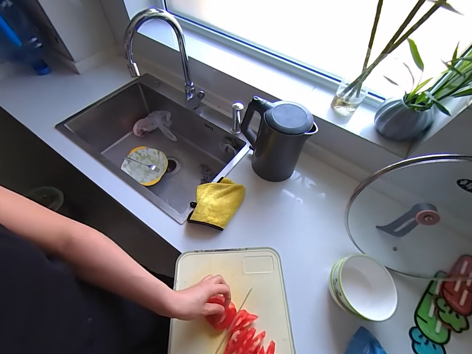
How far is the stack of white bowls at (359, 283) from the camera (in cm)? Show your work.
Edges: (328, 288), (396, 288)
Actual size ~ 16.2 cm
Apparent size = 396 - 328 = 68 px
Focal length ~ 210 px
Depth = focal length * actual size / apparent size = 210 * 16.2 / 68 = 50.0 cm
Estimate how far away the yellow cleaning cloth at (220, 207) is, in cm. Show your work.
Edges: (225, 177), (207, 225)
Actual size ~ 15.9 cm
Apparent size = sqrt((225 - 207)**2 + (225 - 177)**2) = 51 px
Depth = focal length * actual size / apparent size = 210 * 15.9 / 51 = 65.5 cm
